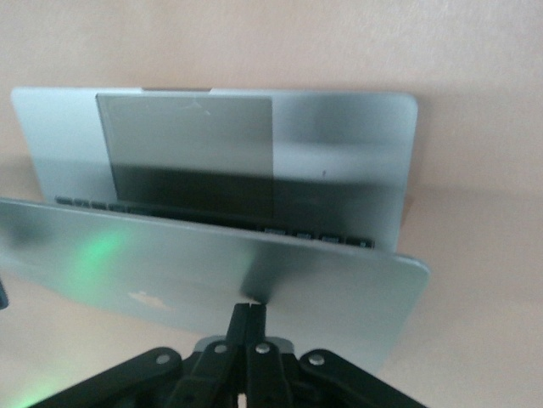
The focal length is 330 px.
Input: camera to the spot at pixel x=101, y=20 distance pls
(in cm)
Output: 22.1
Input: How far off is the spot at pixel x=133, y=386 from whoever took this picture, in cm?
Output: 9.6
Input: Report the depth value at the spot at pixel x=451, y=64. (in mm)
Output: 174
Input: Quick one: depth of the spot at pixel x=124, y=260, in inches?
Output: 7.2
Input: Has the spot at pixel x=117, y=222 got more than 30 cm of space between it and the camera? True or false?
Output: False.
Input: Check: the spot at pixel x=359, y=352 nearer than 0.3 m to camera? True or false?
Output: True.
